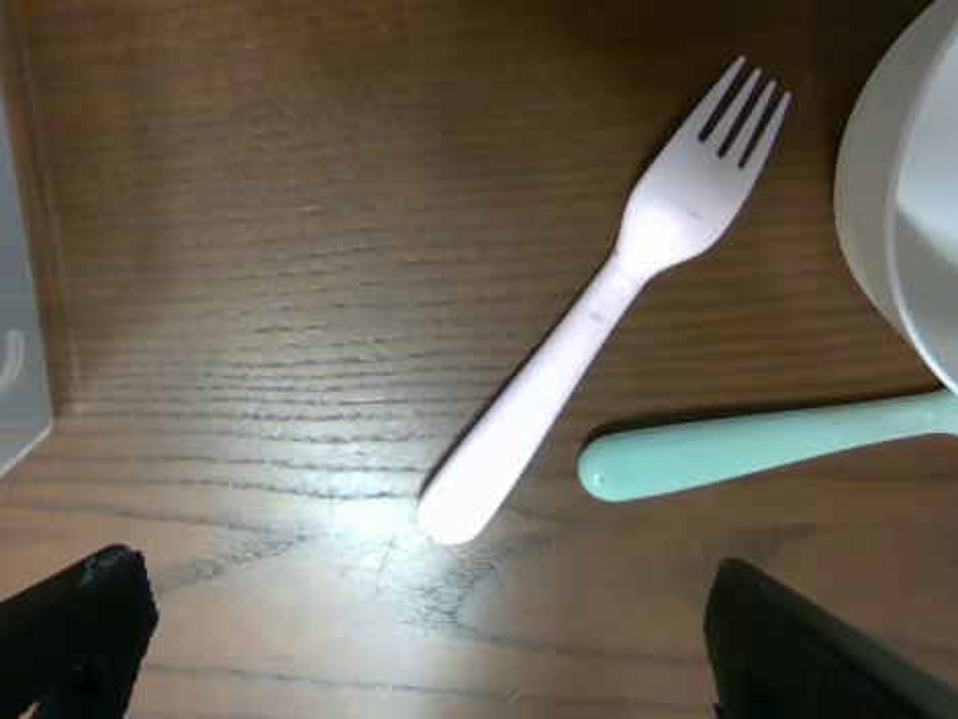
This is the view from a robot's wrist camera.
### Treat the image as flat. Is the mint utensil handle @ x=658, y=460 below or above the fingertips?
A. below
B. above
B.

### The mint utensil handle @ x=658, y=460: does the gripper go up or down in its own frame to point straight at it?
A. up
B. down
B.

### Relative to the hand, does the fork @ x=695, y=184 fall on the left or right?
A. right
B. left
A.

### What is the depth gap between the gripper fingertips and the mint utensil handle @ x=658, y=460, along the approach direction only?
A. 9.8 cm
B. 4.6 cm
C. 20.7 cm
A.

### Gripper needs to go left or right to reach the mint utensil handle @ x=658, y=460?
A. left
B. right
B.

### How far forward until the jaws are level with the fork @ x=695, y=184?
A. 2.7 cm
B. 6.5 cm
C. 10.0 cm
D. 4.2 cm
C.

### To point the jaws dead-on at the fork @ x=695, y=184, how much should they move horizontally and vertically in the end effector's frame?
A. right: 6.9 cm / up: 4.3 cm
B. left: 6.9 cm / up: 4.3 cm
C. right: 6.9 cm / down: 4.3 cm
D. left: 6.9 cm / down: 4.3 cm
A.

